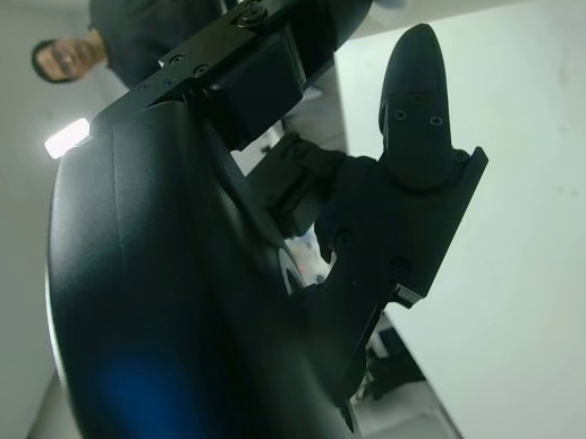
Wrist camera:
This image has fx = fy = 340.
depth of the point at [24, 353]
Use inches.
The point at [24, 353] sits about 92.4 in away.
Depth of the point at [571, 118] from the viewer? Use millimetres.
It's 187 mm away.
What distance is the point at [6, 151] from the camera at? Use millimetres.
Roughly 2367 mm from the viewpoint.
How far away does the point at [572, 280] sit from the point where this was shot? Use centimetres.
That's 23.0 cm.
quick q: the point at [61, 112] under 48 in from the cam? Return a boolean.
False
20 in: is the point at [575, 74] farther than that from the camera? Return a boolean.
False
